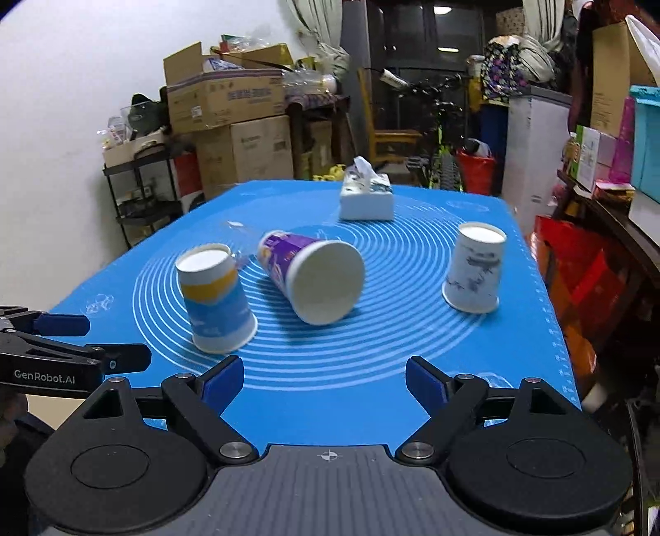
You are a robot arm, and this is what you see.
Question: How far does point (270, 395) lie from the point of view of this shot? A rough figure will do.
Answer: 0.23 m

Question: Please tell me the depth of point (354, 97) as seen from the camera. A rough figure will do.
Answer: 1.98 m

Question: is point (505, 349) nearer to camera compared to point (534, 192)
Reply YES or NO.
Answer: YES

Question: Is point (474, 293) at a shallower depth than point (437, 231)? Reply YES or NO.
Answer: YES

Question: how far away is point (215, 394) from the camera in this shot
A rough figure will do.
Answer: 0.11 m

